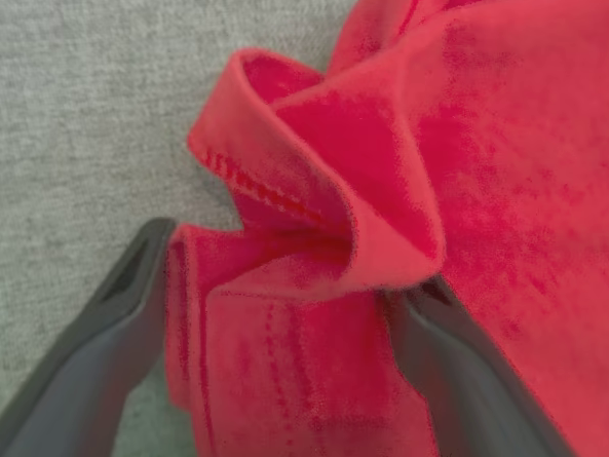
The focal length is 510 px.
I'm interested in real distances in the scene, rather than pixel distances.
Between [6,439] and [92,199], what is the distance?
0.042 metres

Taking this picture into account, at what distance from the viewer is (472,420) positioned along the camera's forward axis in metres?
0.069

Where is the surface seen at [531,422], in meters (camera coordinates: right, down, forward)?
(0.029, 0.025, 0.067)

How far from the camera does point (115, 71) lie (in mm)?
90

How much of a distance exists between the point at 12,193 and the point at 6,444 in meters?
0.043

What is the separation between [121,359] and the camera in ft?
0.244

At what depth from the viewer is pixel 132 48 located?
0.091 m

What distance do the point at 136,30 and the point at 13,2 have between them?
22mm

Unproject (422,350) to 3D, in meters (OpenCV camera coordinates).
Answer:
(0.018, 0.019, 0.082)

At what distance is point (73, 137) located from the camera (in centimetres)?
8.7

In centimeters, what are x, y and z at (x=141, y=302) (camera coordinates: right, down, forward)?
(-2.6, 1.2, 7.8)

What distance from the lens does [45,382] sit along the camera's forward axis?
0.065m

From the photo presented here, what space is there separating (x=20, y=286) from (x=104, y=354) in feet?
0.081

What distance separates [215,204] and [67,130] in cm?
3.0

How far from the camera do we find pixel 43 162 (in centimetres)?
8.5

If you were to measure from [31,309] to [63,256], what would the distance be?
0.034 feet

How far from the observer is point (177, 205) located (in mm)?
91

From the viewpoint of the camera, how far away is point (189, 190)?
92mm
